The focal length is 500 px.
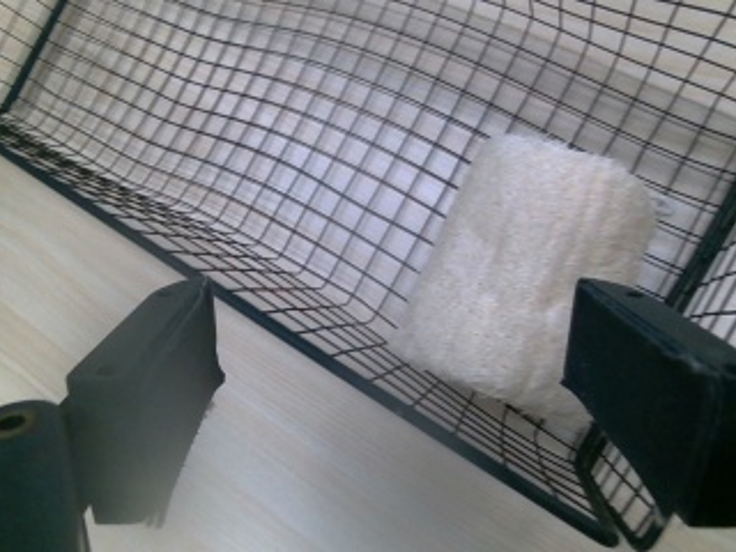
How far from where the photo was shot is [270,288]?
0.712 ft

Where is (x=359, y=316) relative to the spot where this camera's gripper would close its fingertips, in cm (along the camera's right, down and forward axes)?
(-0.7, 0.9, 10.3)

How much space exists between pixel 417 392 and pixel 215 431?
0.316 feet

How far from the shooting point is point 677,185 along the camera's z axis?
0.190 m

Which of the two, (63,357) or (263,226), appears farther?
(63,357)

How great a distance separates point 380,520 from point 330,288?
0.321 feet

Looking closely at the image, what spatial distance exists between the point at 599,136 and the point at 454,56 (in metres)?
0.070

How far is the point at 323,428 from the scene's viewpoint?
21.3 centimetres

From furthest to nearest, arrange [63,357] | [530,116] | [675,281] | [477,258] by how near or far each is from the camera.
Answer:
[63,357]
[530,116]
[675,281]
[477,258]

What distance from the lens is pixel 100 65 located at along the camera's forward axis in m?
0.279

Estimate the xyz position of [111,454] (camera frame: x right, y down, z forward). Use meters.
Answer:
(-0.035, 0.024, 0.066)

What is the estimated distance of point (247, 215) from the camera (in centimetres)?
23.6

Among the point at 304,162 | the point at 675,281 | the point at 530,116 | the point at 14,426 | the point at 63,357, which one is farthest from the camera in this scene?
the point at 63,357

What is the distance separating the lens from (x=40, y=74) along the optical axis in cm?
29.1

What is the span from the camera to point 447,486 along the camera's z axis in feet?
0.643

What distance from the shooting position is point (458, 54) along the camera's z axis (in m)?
0.220

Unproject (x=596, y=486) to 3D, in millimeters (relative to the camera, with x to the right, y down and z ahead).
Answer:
(68, 63, 151)

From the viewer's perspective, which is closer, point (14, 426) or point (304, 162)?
point (14, 426)

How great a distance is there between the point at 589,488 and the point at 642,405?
0.087 meters

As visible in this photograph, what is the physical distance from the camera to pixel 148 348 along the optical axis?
2.78 inches

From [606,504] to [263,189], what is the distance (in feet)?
0.604

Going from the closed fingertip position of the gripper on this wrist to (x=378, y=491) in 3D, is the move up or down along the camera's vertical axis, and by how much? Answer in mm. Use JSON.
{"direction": "down", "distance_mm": 79}

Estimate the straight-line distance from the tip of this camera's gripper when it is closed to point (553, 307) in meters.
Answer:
0.053

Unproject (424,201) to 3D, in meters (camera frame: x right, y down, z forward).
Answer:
(0.024, -0.032, 0.215)

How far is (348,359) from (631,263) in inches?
4.57

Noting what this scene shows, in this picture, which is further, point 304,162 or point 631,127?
point 304,162

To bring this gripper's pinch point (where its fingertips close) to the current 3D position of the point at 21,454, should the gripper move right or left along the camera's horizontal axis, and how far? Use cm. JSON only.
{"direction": "left", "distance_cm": 4.4}
